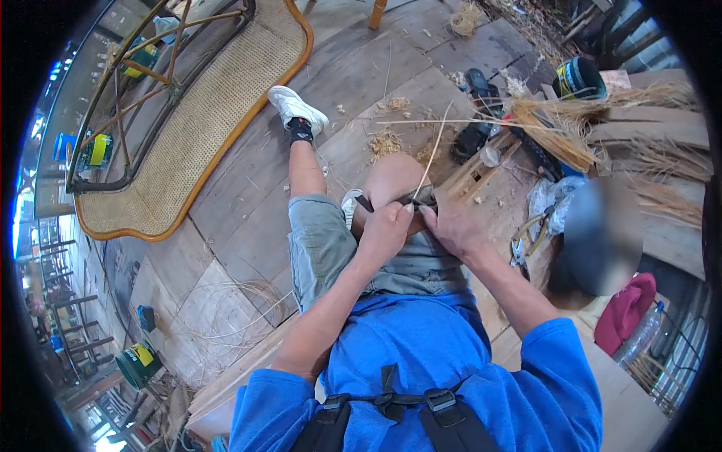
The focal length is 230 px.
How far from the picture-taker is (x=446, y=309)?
0.338m

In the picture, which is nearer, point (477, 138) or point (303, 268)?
point (303, 268)

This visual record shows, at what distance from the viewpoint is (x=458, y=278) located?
390 mm

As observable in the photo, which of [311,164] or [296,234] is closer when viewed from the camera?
[296,234]

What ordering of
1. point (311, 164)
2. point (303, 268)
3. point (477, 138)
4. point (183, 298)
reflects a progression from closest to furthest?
1. point (303, 268)
2. point (311, 164)
3. point (477, 138)
4. point (183, 298)

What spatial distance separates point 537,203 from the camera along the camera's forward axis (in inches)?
18.58

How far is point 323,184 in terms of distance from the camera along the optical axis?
0.631m

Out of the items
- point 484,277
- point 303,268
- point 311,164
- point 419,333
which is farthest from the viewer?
point 311,164

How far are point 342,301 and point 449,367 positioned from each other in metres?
0.175

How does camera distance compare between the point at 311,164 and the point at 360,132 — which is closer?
the point at 311,164

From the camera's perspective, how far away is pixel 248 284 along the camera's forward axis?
2.697 feet

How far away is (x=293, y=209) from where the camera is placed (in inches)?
20.52

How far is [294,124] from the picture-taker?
0.661 m

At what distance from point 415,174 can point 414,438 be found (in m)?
0.375

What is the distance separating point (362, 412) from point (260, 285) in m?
0.745

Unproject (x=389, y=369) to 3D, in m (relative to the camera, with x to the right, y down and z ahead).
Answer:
(0.026, 0.166, 0.246)

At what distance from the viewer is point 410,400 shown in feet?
0.661

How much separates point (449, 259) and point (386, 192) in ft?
0.530

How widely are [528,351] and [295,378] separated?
33.6 centimetres

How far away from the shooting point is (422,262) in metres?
0.375

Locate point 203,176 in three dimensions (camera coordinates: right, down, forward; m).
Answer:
(-0.682, -0.233, 0.760)

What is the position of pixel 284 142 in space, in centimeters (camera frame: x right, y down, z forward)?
(-31.2, -33.9, 78.1)

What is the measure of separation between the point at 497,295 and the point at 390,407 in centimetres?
21.9
